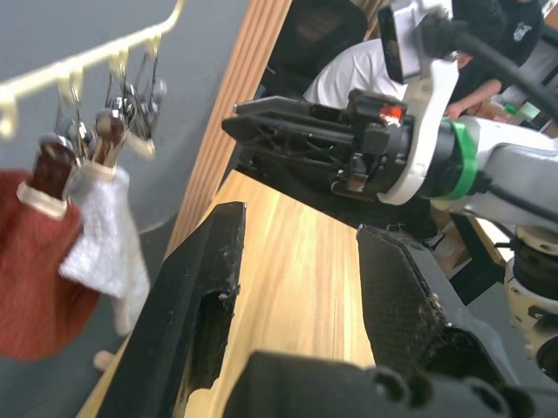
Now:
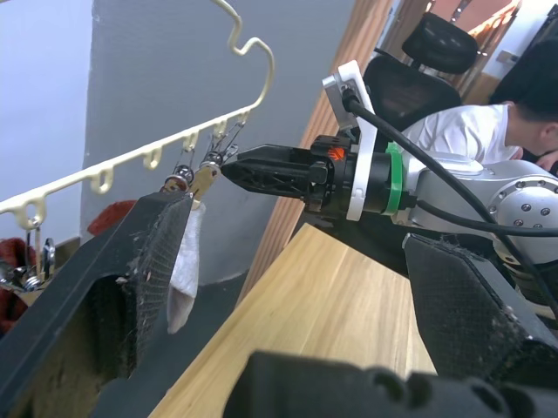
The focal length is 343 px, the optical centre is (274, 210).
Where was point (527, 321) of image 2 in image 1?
on the gripper
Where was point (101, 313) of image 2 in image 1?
on the gripper
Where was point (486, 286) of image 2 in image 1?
on the gripper
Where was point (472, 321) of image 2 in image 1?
on the gripper
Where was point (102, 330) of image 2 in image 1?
on the gripper
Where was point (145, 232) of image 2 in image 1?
on the gripper
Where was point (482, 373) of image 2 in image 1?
on the gripper
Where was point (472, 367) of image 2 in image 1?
on the gripper
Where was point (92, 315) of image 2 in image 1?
on the gripper
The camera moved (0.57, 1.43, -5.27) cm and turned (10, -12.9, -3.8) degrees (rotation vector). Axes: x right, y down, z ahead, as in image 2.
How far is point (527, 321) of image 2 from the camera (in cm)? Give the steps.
In image 1: it moves with the camera, so can't triangulate
Depth by eye: about 6.1 cm
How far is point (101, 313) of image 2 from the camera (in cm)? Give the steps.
In image 1: it moves with the camera, so can't triangulate
Depth by eye: about 6.3 cm
